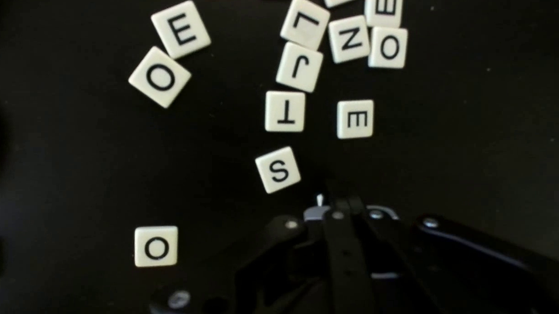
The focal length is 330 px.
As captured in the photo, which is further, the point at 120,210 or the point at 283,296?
the point at 120,210

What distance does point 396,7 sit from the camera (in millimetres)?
164

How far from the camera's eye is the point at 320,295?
8.8 cm

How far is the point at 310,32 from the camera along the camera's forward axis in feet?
0.509

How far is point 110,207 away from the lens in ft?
0.487

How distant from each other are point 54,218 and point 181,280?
8.7cm

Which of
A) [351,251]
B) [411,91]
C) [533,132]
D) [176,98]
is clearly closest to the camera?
[351,251]

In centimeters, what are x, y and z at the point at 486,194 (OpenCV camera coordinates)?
(12.7, 2.3, 20.4)

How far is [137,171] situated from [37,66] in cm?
5.5

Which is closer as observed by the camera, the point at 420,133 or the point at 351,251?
the point at 351,251

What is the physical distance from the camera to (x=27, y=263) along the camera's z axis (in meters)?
0.144

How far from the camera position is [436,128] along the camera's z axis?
186 mm

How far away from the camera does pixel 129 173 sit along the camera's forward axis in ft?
0.485

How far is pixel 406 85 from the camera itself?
176mm

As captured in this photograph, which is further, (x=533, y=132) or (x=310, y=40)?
(x=533, y=132)

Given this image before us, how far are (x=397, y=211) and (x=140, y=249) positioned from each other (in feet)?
0.448

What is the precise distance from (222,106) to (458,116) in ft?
0.431

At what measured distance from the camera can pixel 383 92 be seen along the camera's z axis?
0.173m

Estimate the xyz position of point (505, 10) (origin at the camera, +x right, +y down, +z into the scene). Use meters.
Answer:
(0.123, -0.080, 0.183)

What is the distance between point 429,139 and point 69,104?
0.177 metres

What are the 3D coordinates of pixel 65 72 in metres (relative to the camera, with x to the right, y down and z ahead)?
(-0.086, -0.034, 0.135)

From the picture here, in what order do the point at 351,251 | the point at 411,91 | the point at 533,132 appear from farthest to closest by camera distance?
1. the point at 533,132
2. the point at 411,91
3. the point at 351,251

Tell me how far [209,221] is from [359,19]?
0.396 ft
